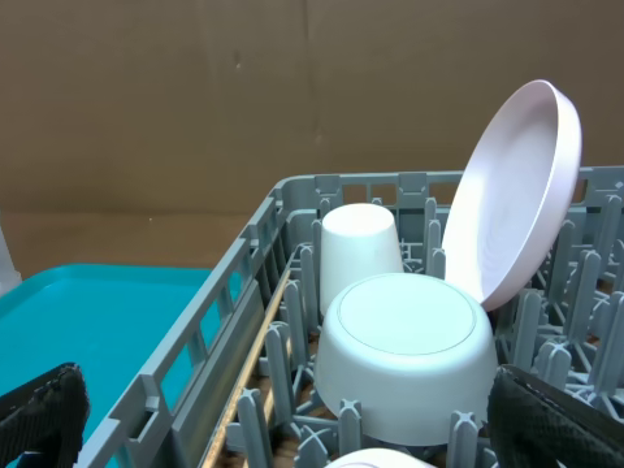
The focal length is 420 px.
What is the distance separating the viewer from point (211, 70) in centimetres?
59.1

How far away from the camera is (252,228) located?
38.4 centimetres

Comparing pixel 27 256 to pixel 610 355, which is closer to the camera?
pixel 610 355

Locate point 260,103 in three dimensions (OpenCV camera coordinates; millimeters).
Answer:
(-74, -187, 598)

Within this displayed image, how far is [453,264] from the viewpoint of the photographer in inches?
14.99

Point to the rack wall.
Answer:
[211, 312]

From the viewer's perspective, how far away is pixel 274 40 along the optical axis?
21.86 inches

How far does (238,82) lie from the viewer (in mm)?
591

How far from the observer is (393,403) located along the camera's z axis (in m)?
0.226

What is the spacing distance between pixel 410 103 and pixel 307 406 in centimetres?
41.4

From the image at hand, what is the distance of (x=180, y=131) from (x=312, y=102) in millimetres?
217

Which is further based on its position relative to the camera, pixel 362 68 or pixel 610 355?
pixel 362 68

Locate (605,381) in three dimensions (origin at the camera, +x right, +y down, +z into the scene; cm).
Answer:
(19.4, 9.8, 29.0)

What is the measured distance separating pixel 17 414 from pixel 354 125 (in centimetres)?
56.0

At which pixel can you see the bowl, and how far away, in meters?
[402,351], 0.228 meters

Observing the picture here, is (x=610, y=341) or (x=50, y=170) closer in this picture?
(x=610, y=341)

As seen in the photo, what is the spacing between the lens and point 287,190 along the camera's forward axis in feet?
1.600

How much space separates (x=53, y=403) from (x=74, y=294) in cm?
47.7

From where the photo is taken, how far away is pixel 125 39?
596 mm
